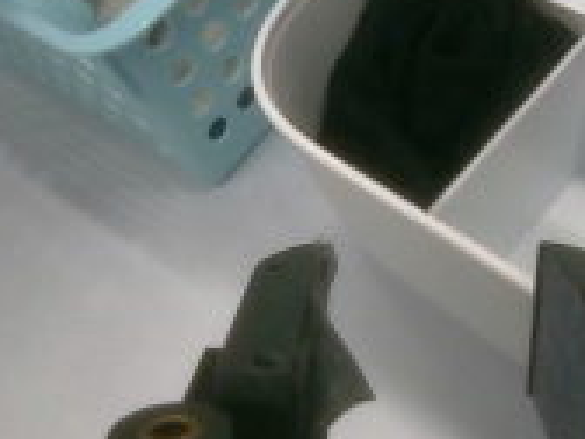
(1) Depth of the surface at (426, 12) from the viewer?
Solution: 19.2 centimetres
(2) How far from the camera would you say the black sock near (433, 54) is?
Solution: 18.9 centimetres
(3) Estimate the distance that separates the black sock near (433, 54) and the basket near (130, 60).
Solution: 8.5 centimetres
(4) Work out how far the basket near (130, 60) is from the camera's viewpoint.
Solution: 21.9 centimetres
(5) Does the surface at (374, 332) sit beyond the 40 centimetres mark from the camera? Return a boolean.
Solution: False
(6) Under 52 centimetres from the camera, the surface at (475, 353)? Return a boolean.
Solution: True
